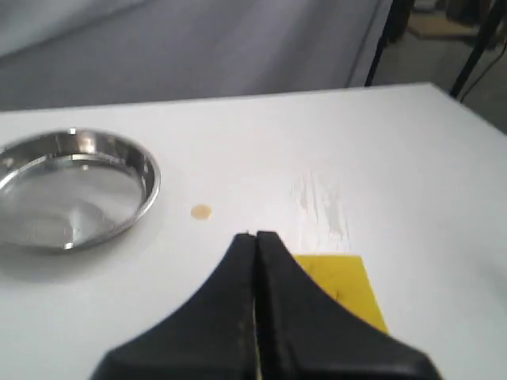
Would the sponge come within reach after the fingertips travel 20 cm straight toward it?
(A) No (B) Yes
A
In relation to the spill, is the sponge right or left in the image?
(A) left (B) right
B
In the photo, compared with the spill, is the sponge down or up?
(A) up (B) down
B
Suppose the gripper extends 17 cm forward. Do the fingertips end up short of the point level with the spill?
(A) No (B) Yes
B
